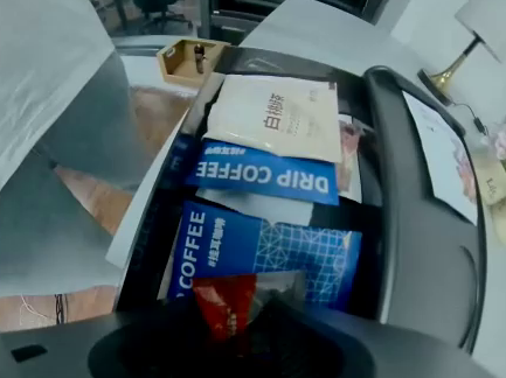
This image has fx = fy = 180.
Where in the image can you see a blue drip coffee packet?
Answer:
x=267, y=174
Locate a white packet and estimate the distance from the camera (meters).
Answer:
x=272, y=118, 0.12 m
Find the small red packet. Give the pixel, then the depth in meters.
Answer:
x=226, y=302, 0.08 m
